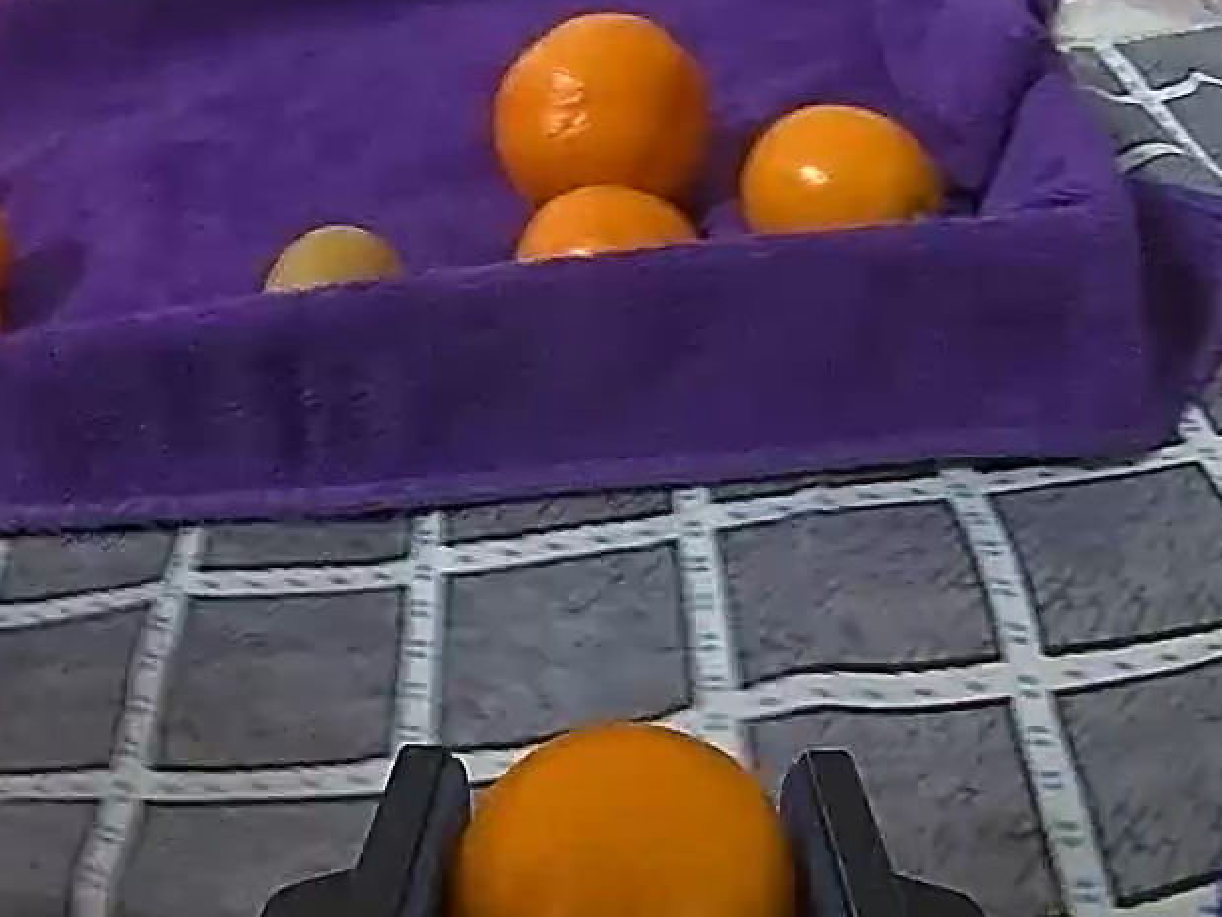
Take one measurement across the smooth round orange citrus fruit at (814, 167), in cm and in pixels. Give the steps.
Physical size ≈ 3.2 cm
Opposite edges: (741, 174), (931, 158)
Size in the image = √((931 − 741)² + (174 − 158)²) = 191 px
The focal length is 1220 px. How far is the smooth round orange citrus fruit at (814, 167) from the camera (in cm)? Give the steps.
Distance from the camera = focal length × physical size / size in the image = 1220 × 3.2 / 191 = 20.4 cm
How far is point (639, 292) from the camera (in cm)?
17.6
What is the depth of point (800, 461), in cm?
18.5
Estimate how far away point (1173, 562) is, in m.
0.163
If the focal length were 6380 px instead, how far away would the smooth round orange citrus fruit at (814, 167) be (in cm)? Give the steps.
Distance from the camera = focal length × physical size / size in the image = 6380 × 3.2 / 191 = 106.9 cm
